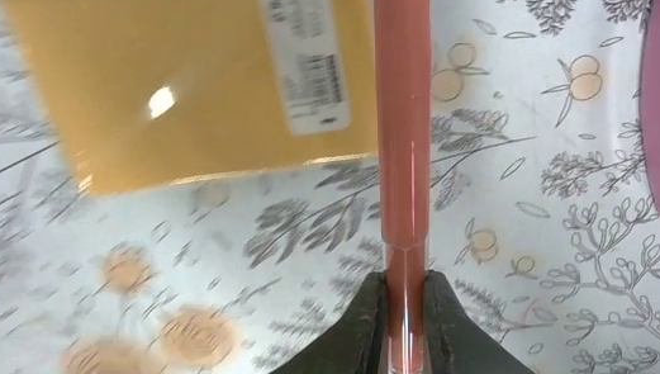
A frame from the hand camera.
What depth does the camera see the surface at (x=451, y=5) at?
Roughly 17.3 cm.
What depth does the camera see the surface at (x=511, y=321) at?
Roughly 21.2 cm.
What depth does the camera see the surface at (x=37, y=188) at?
Roughly 20.7 cm.
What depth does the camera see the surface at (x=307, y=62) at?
Roughly 17.7 cm.
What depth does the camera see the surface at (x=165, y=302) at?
Roughly 22.1 cm.
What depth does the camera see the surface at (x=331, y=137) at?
Roughly 18.4 cm.
